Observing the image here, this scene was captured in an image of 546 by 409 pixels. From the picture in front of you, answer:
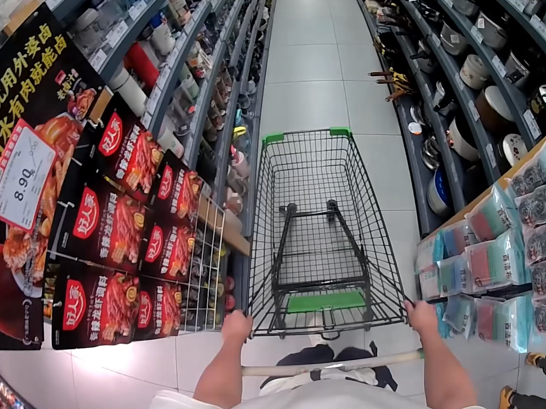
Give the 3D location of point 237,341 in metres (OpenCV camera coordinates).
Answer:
(-0.089, 0.316, 0.567)

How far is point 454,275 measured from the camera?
0.824 metres

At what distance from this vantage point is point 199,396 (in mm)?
333

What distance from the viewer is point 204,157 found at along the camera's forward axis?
1186 mm

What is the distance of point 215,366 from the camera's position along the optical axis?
1.407 ft

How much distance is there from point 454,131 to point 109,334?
1567 millimetres

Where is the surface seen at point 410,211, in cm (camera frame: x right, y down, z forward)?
(92.0, 3.4, 164.6)

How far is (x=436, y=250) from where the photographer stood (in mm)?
1056

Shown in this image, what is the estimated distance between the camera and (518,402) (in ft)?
2.671

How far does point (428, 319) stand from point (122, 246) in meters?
0.727

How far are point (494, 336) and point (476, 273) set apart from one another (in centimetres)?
21.8

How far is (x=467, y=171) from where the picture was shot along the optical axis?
1.095 meters

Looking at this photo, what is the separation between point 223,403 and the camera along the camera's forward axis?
1.031 ft

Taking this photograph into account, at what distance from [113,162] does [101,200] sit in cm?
8.2

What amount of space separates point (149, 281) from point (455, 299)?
1.063 metres

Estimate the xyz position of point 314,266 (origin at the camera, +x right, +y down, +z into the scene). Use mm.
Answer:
(184, 276, 1169)

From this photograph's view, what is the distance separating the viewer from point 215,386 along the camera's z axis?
1.196ft

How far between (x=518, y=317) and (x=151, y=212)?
1.002 m
